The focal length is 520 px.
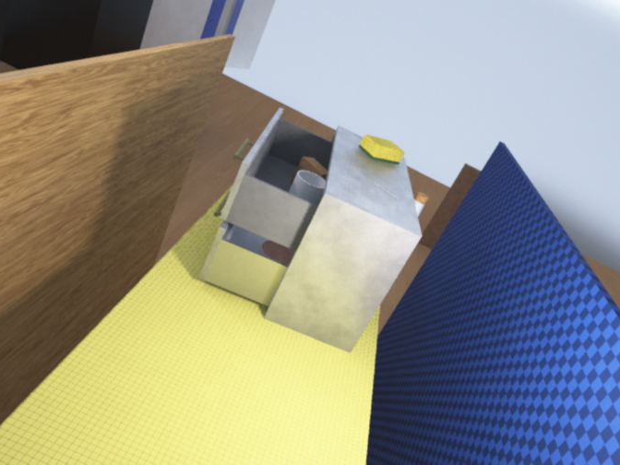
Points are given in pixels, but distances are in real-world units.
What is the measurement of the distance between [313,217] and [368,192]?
0.493 ft

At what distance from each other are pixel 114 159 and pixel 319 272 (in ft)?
2.19

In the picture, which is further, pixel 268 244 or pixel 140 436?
pixel 268 244

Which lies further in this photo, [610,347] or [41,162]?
[41,162]

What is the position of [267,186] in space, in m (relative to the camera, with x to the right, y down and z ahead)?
(-0.081, -0.087, 0.997)

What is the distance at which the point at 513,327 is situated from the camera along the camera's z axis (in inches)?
43.88

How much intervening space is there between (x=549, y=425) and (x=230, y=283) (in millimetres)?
660

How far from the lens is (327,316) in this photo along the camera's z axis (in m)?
1.08

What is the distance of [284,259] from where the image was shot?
1.29 m

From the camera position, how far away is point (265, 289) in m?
1.10

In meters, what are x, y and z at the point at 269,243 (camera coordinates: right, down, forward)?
(-0.099, 0.026, 1.297)

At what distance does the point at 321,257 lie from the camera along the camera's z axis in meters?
1.02

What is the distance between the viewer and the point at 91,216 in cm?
139.8

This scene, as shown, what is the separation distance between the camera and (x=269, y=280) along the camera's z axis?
1089 mm

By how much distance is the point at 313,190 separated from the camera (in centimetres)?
115.8

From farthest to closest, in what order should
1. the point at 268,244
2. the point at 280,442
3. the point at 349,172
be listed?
the point at 268,244 → the point at 349,172 → the point at 280,442

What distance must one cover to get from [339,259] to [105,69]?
0.62 m
